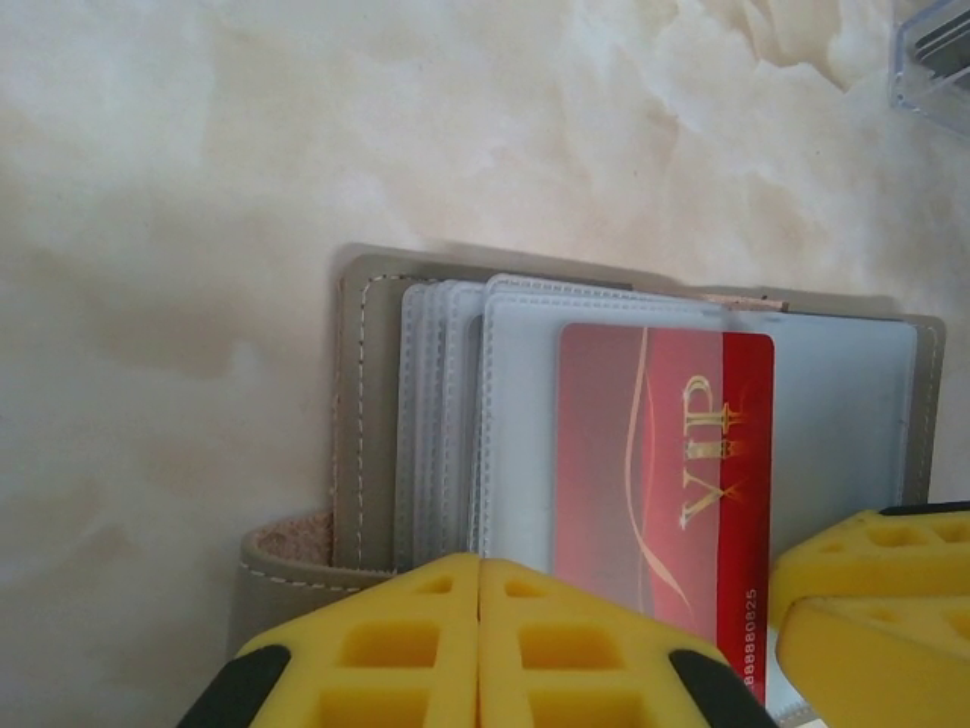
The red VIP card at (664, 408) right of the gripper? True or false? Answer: True.
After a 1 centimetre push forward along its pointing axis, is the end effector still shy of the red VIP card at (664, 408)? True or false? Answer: True.
